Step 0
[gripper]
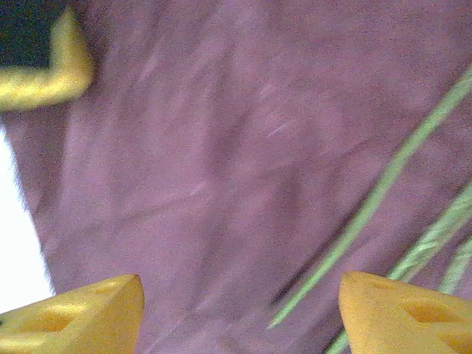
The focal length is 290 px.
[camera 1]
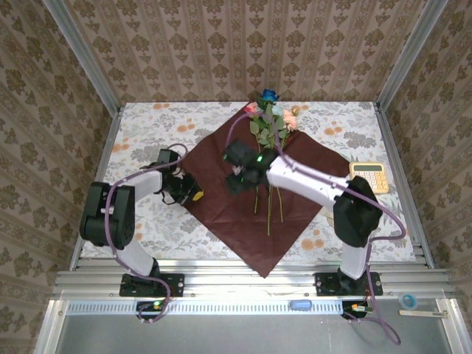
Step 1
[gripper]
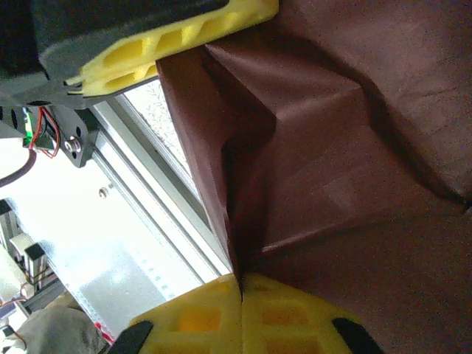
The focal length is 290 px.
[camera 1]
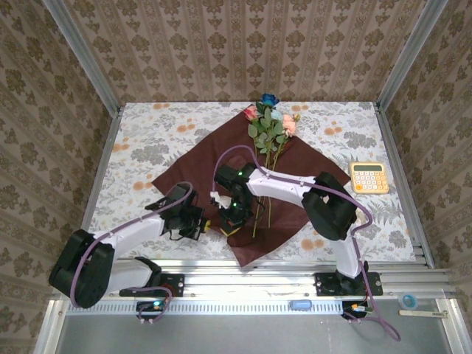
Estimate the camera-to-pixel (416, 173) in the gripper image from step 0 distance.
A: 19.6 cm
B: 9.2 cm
A
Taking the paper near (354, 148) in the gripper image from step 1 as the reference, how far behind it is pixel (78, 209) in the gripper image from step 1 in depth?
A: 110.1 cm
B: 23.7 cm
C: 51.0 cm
B
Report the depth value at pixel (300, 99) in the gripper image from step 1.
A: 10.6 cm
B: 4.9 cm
A
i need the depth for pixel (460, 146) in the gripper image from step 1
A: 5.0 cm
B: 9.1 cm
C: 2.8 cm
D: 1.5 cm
B
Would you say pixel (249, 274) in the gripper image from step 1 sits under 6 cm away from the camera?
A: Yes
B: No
B
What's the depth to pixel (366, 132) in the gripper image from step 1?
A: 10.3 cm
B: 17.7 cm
A
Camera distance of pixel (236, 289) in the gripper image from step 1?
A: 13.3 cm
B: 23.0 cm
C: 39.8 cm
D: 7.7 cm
D
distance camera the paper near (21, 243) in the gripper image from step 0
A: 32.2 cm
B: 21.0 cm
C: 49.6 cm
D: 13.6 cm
B
